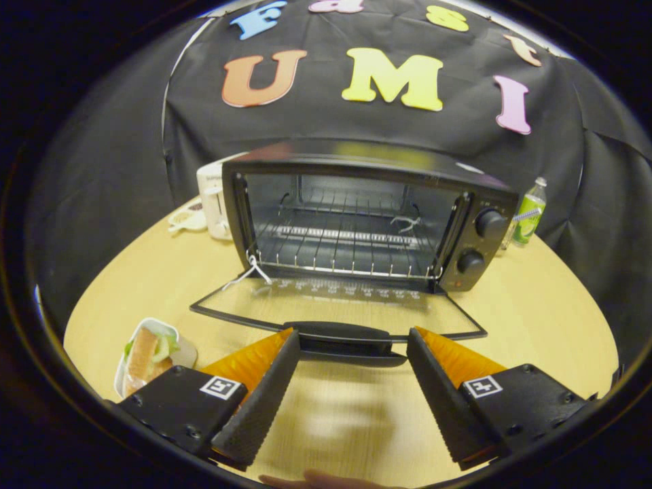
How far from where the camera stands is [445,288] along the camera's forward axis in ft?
0.880

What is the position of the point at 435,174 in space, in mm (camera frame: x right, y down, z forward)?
(99, -76, 180)

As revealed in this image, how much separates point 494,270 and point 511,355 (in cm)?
20.3

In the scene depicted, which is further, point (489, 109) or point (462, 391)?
point (489, 109)

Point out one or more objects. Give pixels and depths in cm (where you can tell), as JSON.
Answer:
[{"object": "black toaster oven", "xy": [363, 217]}, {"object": "white plate", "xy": [183, 354], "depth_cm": 17.0}, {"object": "white appliance", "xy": [213, 201], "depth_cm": 33.5}, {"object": "green bottle", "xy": [529, 214], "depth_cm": 27.9}, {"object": "wooden table", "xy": [545, 318]}]

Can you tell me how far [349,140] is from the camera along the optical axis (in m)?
0.634

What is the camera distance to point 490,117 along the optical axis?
0.491m

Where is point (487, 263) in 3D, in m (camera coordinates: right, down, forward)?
(0.209, 0.027, 0.235)

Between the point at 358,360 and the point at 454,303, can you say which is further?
the point at 454,303

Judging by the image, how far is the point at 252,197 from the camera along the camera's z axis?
0.250 meters

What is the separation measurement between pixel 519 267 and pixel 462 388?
0.434m

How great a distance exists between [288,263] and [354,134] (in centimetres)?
55.5

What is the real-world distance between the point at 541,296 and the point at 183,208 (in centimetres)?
83.4

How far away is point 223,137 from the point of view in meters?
0.640

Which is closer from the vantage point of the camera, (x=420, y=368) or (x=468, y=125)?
(x=420, y=368)

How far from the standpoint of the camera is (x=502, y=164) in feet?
1.858

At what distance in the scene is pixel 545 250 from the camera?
1.232 feet

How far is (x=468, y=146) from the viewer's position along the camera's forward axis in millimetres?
575
